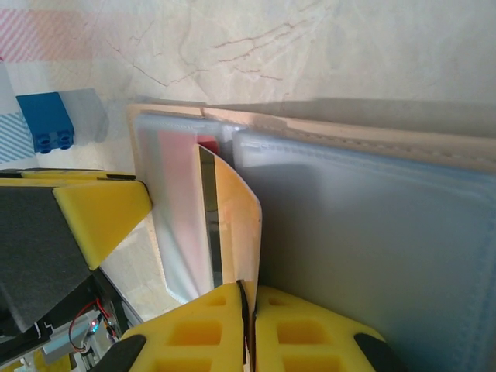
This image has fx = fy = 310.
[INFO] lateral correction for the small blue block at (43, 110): left
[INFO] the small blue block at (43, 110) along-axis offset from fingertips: 190mm
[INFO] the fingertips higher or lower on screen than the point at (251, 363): higher
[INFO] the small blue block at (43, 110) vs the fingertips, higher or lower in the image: higher
